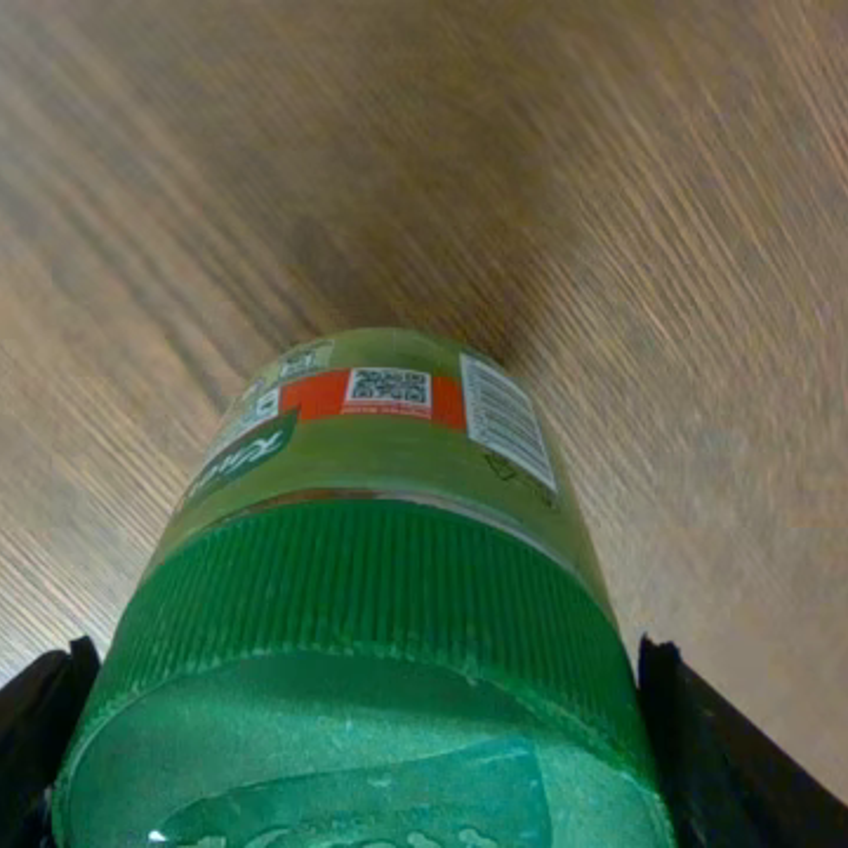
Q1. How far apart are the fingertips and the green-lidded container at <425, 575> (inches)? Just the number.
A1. 1.1

